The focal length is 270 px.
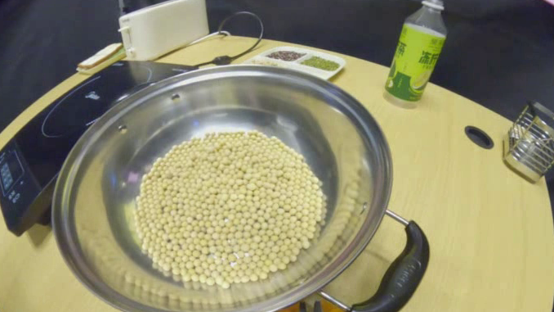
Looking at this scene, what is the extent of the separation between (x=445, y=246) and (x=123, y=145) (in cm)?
32.2

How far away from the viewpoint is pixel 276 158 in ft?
0.791

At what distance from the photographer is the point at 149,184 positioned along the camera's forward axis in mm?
220

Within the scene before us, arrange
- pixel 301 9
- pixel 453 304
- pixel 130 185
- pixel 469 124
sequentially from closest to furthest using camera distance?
pixel 453 304
pixel 130 185
pixel 469 124
pixel 301 9

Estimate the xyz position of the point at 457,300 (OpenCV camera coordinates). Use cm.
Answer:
(15.0, 12.9, 14.7)

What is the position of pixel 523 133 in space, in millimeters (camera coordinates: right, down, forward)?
(349, -63, 254)

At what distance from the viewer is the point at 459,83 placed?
0.507 meters

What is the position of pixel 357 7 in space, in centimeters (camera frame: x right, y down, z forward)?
(17.8, -43.0, 53.3)

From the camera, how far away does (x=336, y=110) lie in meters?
0.221

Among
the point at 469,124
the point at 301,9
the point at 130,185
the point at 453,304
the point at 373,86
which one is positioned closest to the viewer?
the point at 453,304

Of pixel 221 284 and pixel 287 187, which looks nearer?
pixel 221 284

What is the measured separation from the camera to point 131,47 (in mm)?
505

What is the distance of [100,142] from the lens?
0.672ft

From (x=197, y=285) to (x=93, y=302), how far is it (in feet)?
0.386

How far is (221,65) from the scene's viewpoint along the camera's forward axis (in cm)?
46.9

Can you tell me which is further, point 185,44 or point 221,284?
point 185,44

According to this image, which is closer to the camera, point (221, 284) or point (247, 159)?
point (221, 284)

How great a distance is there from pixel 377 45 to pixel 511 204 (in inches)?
20.42

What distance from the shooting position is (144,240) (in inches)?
7.24

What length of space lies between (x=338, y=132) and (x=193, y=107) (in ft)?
0.482

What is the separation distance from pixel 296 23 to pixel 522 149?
630 millimetres

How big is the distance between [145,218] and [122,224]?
2.3 cm

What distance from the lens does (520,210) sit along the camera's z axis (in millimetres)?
213
